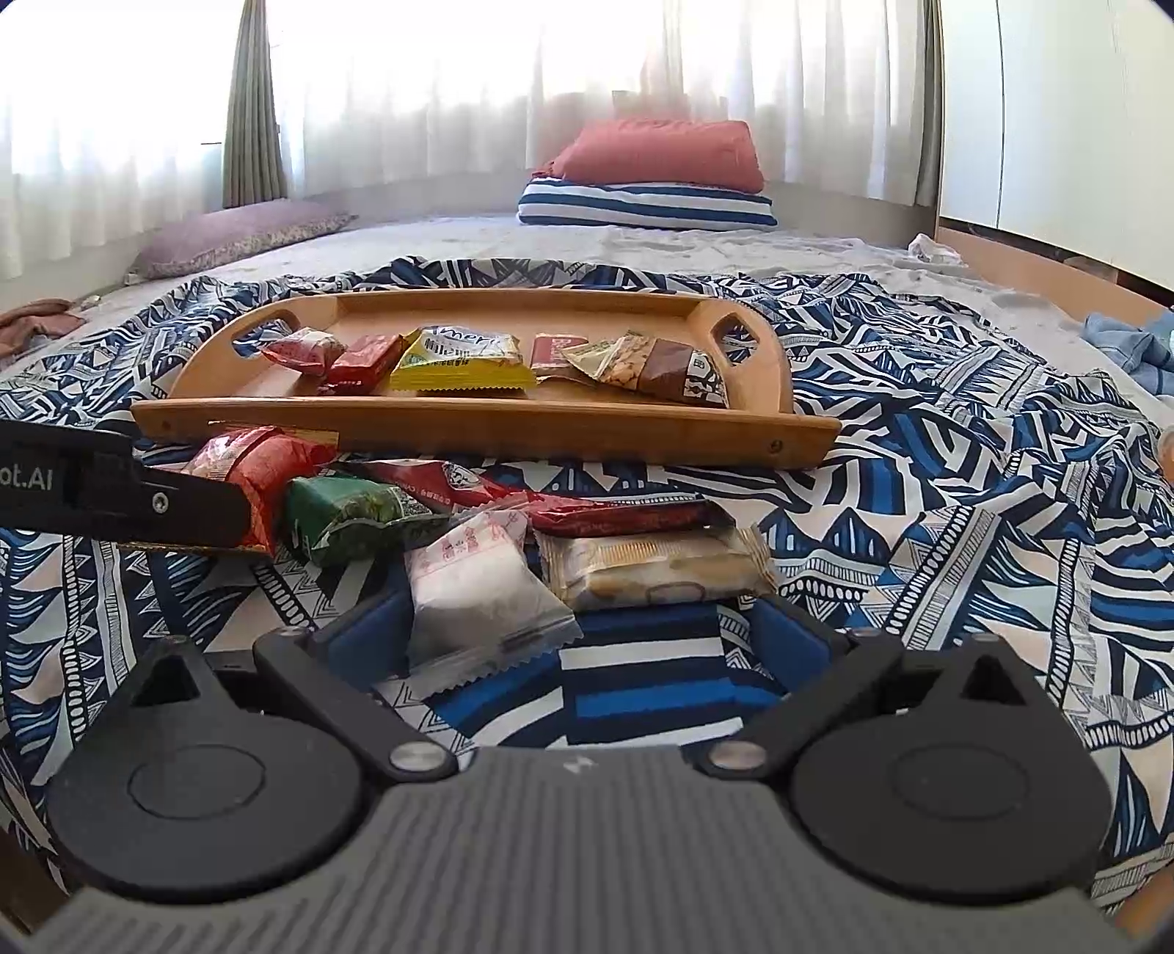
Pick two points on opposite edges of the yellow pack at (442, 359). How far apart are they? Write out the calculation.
Real size: about 6.6 cm
Opposite edges: (400, 359), (522, 359)
Size in the image = 522 - 400 = 122 px
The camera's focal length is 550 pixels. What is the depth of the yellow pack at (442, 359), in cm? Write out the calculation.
Distance from the camera = focal length * real size / size in the image = 550 * 6.6 / 122 = 29.8 cm
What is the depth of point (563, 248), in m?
0.863
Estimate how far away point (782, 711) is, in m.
0.065
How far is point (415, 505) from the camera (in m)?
0.179
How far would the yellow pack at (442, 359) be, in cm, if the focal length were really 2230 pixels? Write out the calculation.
Distance from the camera = focal length * real size / size in the image = 2230 * 6.6 / 122 = 120.6 cm
